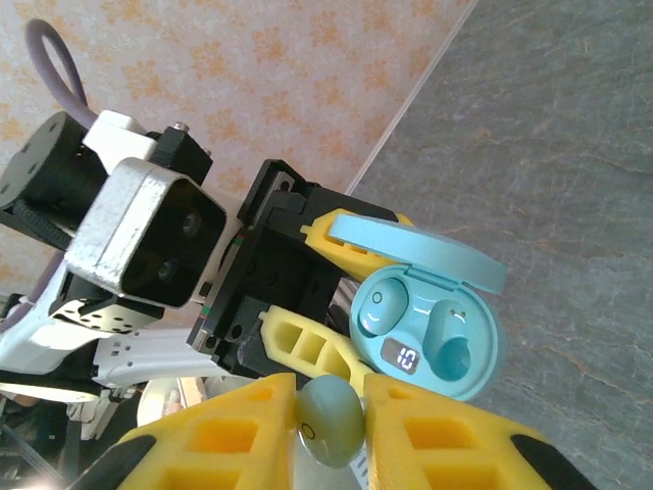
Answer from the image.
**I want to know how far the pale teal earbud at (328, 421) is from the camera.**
roughly 87 millimeters

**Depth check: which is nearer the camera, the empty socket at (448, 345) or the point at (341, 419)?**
the point at (341, 419)

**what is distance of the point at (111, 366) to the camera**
roughly 424 millimeters

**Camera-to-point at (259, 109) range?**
roughly 644 millimeters

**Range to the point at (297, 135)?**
roughly 690 millimeters

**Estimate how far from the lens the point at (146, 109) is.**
roughly 574 millimeters

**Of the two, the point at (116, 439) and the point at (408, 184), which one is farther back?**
the point at (116, 439)

